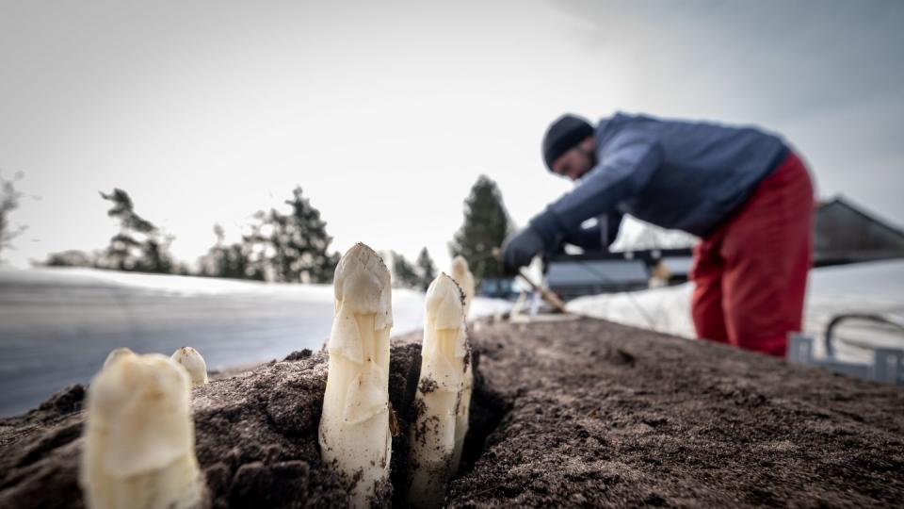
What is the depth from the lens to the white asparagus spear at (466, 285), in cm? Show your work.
Edges: (457, 255), (467, 318)
Actual size parallel to the image plane ≈ 7.2 cm
Size in the image = √((467 − 457)² + (318 − 255)²) = 64 px
Focal length ≈ 460 px
Distance = focal length × actual size ÷ size in the image = 460 × 7.2 ÷ 64 = 51.8 cm
